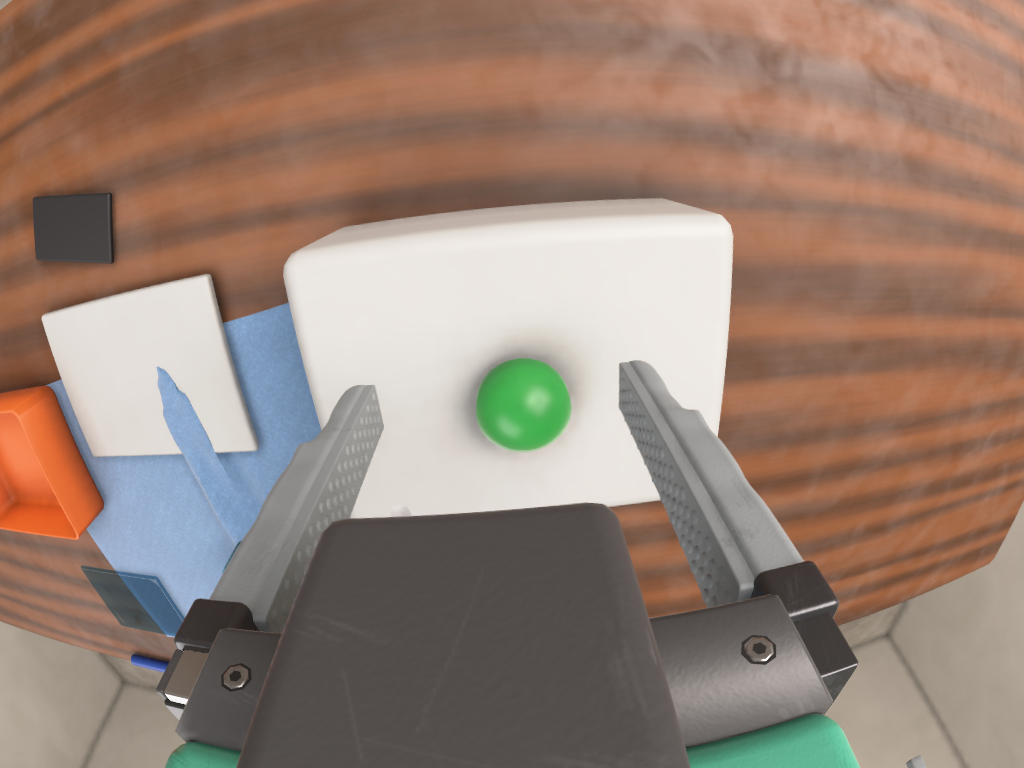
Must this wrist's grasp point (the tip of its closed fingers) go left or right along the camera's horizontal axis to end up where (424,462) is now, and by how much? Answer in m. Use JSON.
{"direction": "left", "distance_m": 0.037}

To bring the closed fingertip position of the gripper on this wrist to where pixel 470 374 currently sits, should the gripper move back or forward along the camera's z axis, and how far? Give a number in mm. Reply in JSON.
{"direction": "forward", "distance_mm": 51}

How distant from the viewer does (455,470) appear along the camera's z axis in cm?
24.1

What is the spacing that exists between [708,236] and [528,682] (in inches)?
7.96

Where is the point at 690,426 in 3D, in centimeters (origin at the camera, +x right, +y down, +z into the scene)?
(4.5, 1.1, 12.2)

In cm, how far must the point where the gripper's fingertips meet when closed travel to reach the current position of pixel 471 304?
5.4

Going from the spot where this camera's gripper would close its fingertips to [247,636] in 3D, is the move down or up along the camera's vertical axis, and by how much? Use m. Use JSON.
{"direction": "down", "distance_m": 0.032}

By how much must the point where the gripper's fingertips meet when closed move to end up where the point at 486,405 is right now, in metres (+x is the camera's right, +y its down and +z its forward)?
(-0.006, 0.005, 0.035)

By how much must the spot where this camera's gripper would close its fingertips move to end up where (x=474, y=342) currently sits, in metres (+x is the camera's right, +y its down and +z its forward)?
(-0.011, -0.021, 0.045)

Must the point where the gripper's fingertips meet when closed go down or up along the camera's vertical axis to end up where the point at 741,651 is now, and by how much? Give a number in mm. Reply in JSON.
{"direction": "down", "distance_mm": 29}

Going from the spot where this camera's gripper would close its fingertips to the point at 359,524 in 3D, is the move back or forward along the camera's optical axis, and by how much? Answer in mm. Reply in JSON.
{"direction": "back", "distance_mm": 120}

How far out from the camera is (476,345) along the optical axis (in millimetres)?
214

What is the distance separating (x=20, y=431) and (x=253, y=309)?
0.32m

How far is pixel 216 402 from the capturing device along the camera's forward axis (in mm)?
310

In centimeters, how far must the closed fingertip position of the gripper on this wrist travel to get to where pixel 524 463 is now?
8.0

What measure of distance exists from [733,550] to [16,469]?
2.014 ft

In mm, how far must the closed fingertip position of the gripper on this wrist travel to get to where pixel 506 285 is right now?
56

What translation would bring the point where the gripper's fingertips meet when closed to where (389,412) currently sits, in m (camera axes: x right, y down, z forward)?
(-0.051, 0.009, 0.057)

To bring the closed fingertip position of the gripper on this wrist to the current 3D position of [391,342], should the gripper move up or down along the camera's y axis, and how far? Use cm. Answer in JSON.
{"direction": "up", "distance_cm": 2.2}

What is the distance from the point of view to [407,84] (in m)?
0.24
